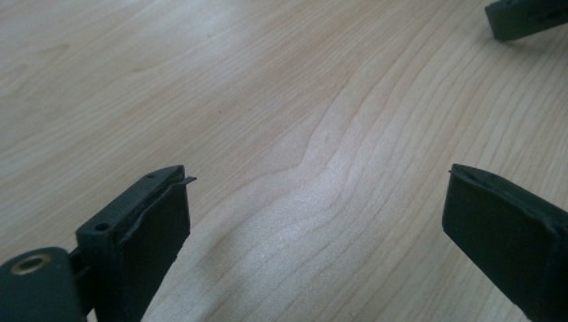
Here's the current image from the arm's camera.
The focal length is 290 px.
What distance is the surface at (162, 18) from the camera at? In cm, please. Roughly 18.8 cm.
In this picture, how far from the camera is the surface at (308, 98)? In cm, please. Roughly 15.6 cm.
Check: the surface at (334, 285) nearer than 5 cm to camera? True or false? False.
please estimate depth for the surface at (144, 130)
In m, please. Roughly 0.148 m.
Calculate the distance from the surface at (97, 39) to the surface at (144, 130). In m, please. Roughly 0.082 m.
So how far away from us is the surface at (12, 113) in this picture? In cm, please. Roughly 15.5 cm.
